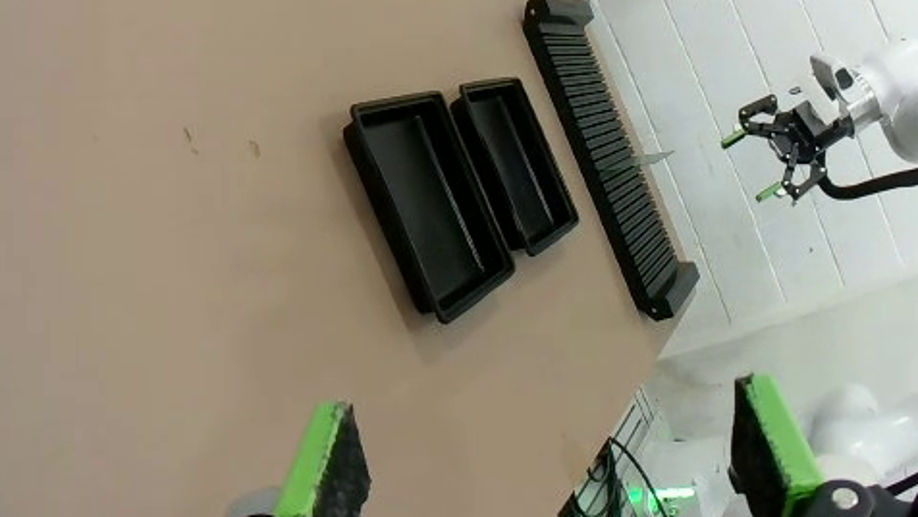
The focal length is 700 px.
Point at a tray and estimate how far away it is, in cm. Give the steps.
Location: (404, 145)
Endpoints: (386, 100), (471, 303)
Apparent span = √((471 − 386)² + (303 − 100)²) = 220 px
Real span ≈ 18.9 cm
Distance from the camera = focal length × real span ÷ apparent span = 700 × 18.9 ÷ 220 = 60.1 cm
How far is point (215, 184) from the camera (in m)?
0.423
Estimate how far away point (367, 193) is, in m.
0.558
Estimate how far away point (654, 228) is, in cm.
106.1
